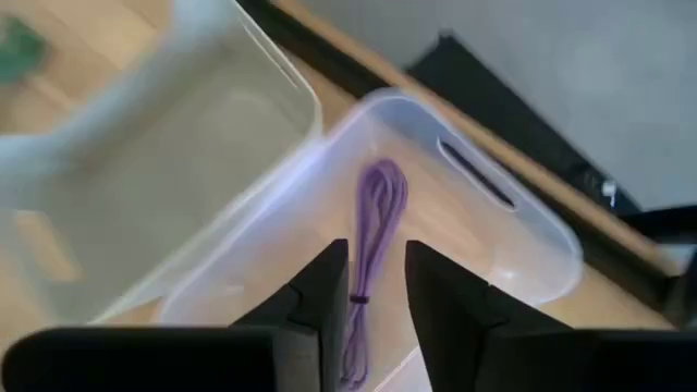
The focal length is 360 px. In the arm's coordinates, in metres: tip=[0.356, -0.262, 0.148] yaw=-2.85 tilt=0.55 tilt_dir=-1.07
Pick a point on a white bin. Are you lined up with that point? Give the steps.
White bin: pixel (512, 243)
Going straight down, the gripper lands at: (387, 257)
Error right in the image ~ 0.088 m
Error up in the image ~ 0.010 m
Image right, in the arm's axes = (cos(yaw), sin(yaw)) = (cos(-2.85), sin(-2.85)) = (-0.958, -0.287)
Image up, in the arm's axes = (-sin(yaw), cos(yaw)) = (0.287, -0.958)
Move = error right * image right + error up * image up = 0.088 * (-0.958, -0.287) + 0.010 * (0.287, -0.958) = (-0.081, -0.035) m
Target = tip + move = (0.356, -0.262) + (-0.081, -0.035) = (0.275, -0.297) m
Distance to move = sqrt((-0.081)**2 + (-0.035)**2) = 0.088 m
Lined up (within 0.02 m)? 0.088 >= 0.02, so no
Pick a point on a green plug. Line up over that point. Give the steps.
Green plug: pixel (23, 44)
Going straight down, the gripper lands at: (387, 257)
Error right in the image ~ -0.323 m
Error up in the image ~ 0.189 m
Image right, in the arm's axes = (cos(yaw), sin(yaw)) = (cos(-2.85), sin(-2.85)) = (-0.958, -0.287)
Image up, in the arm's axes = (-sin(yaw), cos(yaw)) = (0.287, -0.958)
Move = error right * image right + error up * image up = -0.323 * (-0.958, -0.287) + 0.189 * (0.287, -0.958) = (0.364, -0.088) m
Target = tip + move = (0.356, -0.262) + (0.364, -0.088) = (0.720, -0.350) m
Distance to move = sqrt(0.364**2 + (-0.088)**2) = 0.374 m
Lined up before the move (within 0.02 m)? 0.374 >= 0.02, so no
